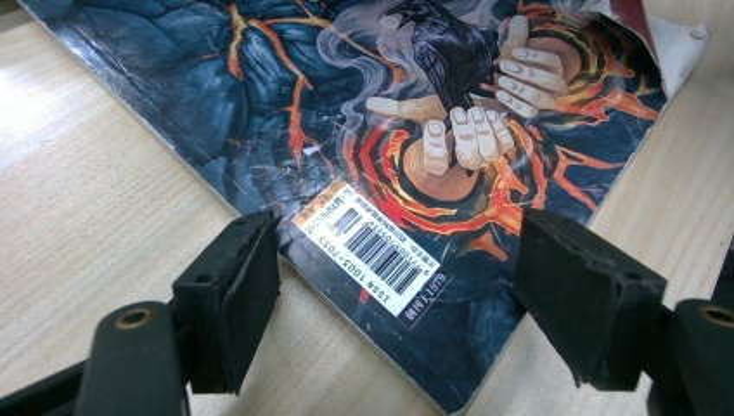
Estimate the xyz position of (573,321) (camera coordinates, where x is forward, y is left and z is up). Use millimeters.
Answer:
(70, -39, -21)

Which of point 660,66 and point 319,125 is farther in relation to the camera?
point 660,66

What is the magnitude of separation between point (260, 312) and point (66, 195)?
80 millimetres

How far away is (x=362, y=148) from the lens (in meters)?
0.11

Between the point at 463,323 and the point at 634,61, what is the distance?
0.444 feet

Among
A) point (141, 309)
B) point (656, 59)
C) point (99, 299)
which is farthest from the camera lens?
point (656, 59)

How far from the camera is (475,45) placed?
0.14m

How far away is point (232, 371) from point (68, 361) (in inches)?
2.30

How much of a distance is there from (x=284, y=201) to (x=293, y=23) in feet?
0.22

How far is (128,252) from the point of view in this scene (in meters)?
0.11

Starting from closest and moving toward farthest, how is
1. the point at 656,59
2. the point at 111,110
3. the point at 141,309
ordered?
the point at 141,309 → the point at 111,110 → the point at 656,59

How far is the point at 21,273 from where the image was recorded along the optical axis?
101 millimetres

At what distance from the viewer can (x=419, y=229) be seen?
0.10 metres

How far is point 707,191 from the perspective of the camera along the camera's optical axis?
0.14m

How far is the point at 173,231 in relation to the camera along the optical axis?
0.11 metres

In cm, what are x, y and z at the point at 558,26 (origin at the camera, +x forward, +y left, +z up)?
(15.8, -8.1, 7.7)

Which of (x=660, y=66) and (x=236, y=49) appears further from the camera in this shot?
(x=660, y=66)

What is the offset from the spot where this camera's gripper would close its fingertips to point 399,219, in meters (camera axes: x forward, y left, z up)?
(-0.008, 0.001, 0.004)

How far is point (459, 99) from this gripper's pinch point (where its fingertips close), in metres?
0.05

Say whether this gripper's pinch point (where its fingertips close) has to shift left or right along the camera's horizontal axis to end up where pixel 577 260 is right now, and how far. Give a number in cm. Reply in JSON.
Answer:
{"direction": "right", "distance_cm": 2.9}

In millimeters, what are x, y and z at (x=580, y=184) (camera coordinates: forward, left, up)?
(126, -72, 8)

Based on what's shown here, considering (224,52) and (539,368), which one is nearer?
(539,368)

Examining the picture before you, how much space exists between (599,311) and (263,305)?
0.212ft

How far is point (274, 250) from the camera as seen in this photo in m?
0.09

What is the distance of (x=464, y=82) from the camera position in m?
0.13

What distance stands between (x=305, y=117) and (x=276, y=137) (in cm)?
1.1

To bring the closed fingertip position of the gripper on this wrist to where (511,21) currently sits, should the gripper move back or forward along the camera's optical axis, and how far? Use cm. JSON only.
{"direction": "forward", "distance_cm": 3.8}
